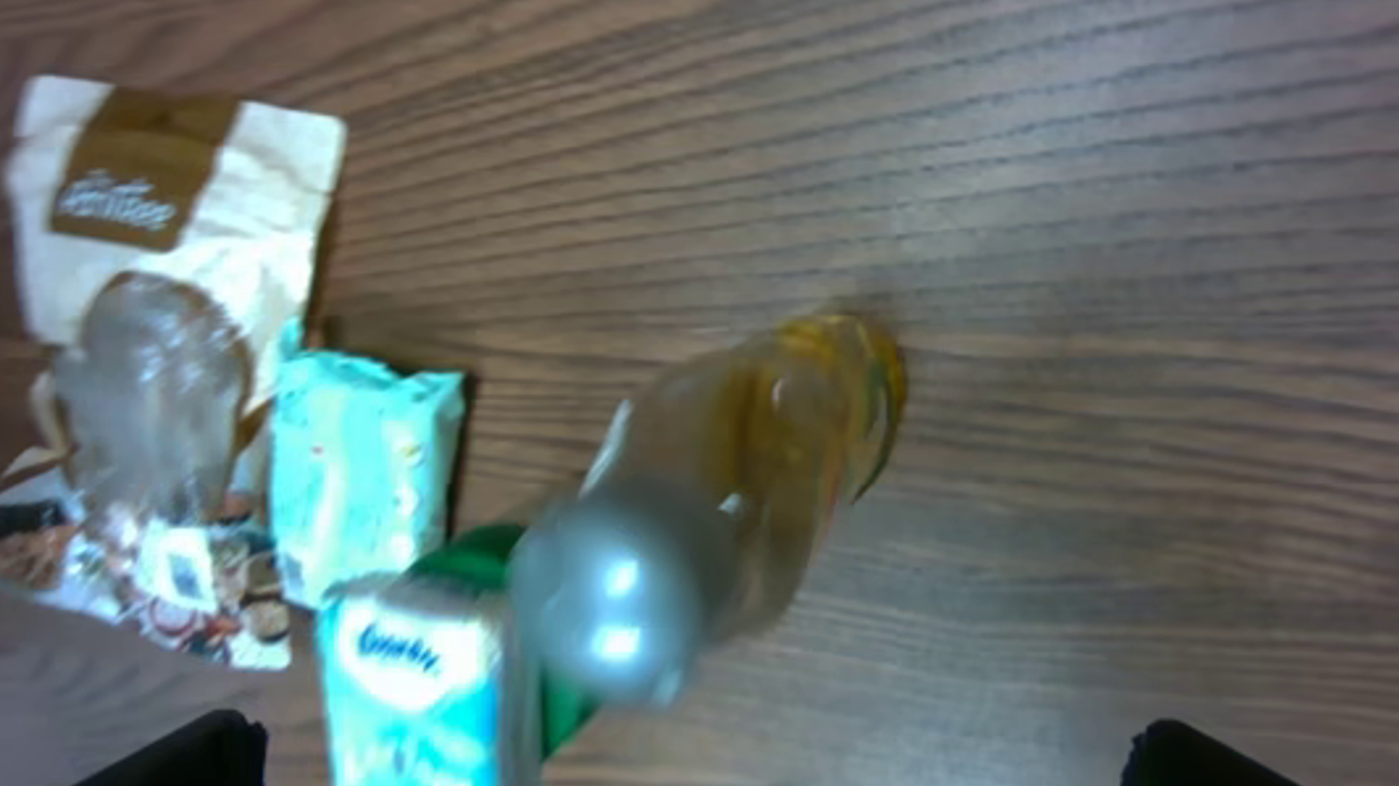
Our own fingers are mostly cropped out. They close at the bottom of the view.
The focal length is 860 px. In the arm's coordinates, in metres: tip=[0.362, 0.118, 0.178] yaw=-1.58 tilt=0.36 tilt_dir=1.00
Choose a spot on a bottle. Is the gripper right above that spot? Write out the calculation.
Bottle: at (661, 561)
Spot straight below the gripper: (903, 431)
Error right in the picture ≈ -0.016 m
Error up in the picture ≈ 0.013 m (measured parallel to the ground, though from here the point appears below the landing spot)
Picture right, in the arm's axes = (cos(yaw), sin(yaw)) = (cos(-1.58), sin(-1.58)) = (-0.009, -1.000)
Picture up, in the arm's axes = (-sin(yaw), cos(yaw)) = (1.000, -0.009)
Move = error right * picture right + error up * picture up = -0.016 * (-0.009, -1.000) + 0.013 * (1.000, -0.009) = (0.013, 0.016) m
Target = tip + move = (0.362, 0.118) + (0.013, 0.016) = (0.375, 0.134) m
Distance to move = sqrt(0.013^2 + 0.016^2) = 0.021 m
Lined up (within 0.02 m)? 0.021 >= 0.02, so no
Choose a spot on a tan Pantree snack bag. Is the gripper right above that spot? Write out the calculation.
Tan Pantree snack bag: at (169, 187)
Spot straight below the gripper: (903, 431)
Error right in the picture ≈ -0.267 m
Error up in the picture ≈ 0.076 m
Picture right, in the arm's axes = (cos(yaw), sin(yaw)) = (cos(-1.58), sin(-1.58)) = (-0.009, -1.000)
Picture up, in the arm's axes = (-sin(yaw), cos(yaw)) = (1.000, -0.009)
Move = error right * picture right + error up * picture up = -0.267 * (-0.009, -1.000) + 0.076 * (1.000, -0.009) = (0.078, 0.266) m
Target = tip + move = (0.362, 0.118) + (0.078, 0.266) = (0.440, 0.384) m
Distance to move = sqrt(0.078^2 + 0.266^2) = 0.277 m
Lined up (within 0.02 m)? 0.277 >= 0.02, so no
